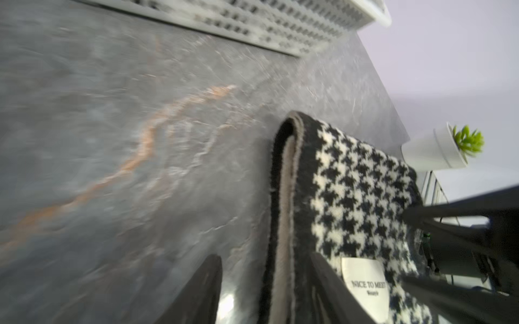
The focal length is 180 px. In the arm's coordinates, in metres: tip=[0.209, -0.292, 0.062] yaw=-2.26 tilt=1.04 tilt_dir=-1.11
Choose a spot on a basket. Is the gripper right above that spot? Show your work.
Basket: at (294, 27)
Where the gripper would land: (223, 259)
Gap right in the picture ≈ 0.037 m
Gap up in the picture ≈ 0.207 m
Picture right, in the arm's axes = (cos(yaw), sin(yaw)) = (cos(-2.26), sin(-2.26)) = (-0.636, -0.772)
Picture up, in the arm's axes = (-sin(yaw), cos(yaw)) = (0.772, -0.636)
Move = gap right * picture right + gap up * picture up = 0.037 * (-0.636, -0.772) + 0.207 * (0.772, -0.636) = (0.136, -0.160) m
Goal = tip + move = (0.209, -0.292) + (0.136, -0.160) = (0.345, -0.452) m
Length of the move = sqrt(0.136^2 + (-0.160)^2) = 0.210 m
Lined up (within 0.02 m)? 0.210 >= 0.02, so no
